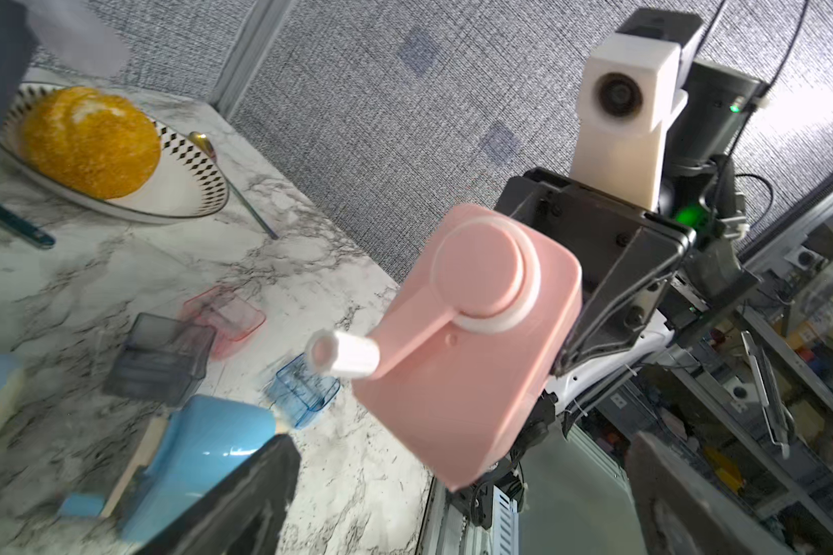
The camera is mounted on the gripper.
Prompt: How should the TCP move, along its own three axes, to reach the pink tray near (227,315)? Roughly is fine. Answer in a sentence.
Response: Measured from the fingertips in the tool frame, the pink tray near (227,315) lies 25 cm to the left, 13 cm down and 24 cm forward.

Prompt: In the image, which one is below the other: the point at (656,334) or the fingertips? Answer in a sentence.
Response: The fingertips appear below the point at (656,334) in the image.

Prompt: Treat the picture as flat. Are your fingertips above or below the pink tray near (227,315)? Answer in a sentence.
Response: In the picture, the fingertips are below the pink tray near (227,315).

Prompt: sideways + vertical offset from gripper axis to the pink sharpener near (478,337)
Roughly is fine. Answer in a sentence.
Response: Go 1 cm to the right and 2 cm up.

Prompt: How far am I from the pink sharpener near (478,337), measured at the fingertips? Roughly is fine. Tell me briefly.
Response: Around 3 cm, I'd say.

